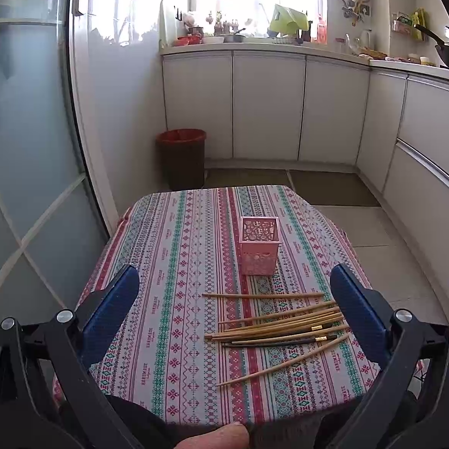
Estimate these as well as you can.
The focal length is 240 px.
To place the pink perforated holder at (260,230) at the red-rimmed bin at (181,147), the robot would have to move it horizontally to the left in the image.
The pink perforated holder at (260,230) is offset from the striped patterned cloth at (179,239), in the camera's directions, by 8 inches to the right, 1 inch up and 3 inches back.
Pushing the striped patterned cloth at (179,239) to the red-rimmed bin at (181,147) moves it, in depth from the camera, farther
Vertical direction in the photo, the red-rimmed bin at (181,147) to the pink perforated holder at (260,230): down.
